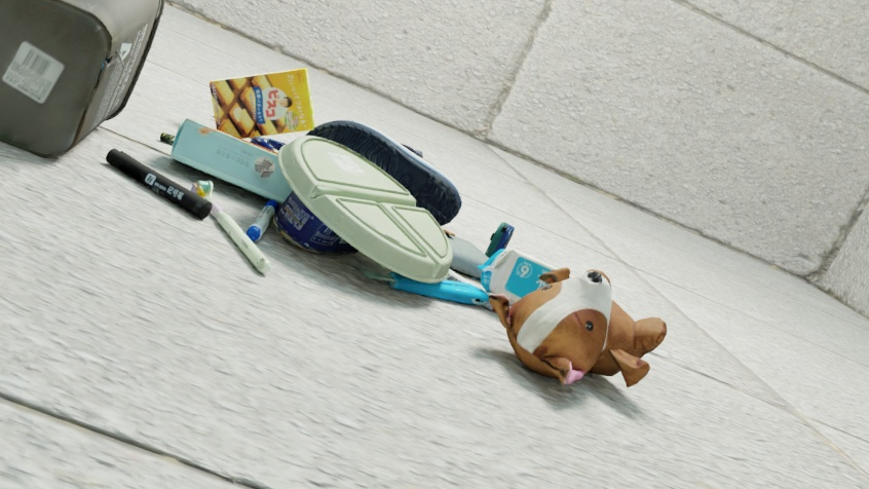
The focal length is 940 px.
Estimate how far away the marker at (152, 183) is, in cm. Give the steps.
Edges: (108, 153), (210, 213)
Real span across the line of sight ≈ 12.1 cm
Apparent span = √((210 − 108)² + (213 − 153)²) = 118 px
Distance from the camera = focal length × real span / apparent span = 940 × 12.1 / 118 = 96.4 cm
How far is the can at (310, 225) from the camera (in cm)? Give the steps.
Edges: (290, 191), (355, 251)
Real span across the line of sight ≈ 9.6 cm
Apparent span = √((355 − 290)² + (251 − 191)²) = 88 px
Distance from the camera = focal length × real span / apparent span = 940 × 9.6 / 88 = 102.5 cm
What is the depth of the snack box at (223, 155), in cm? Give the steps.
Edges: (173, 140), (290, 188)
Real span across the line of sight ≈ 14.8 cm
Apparent span = √((290 − 173)² + (188 − 140)²) = 126 px
Distance from the camera = focal length × real span / apparent span = 940 × 14.8 / 126 = 110.4 cm
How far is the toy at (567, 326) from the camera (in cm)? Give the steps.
Edges: (498, 318), (666, 325)
Real span across the line of sight ≈ 17.0 cm
Apparent span = √((666 − 498)² + (325 − 318)²) = 168 px
Distance from the camera = focal length × real span / apparent span = 940 × 17.0 / 168 = 95.1 cm
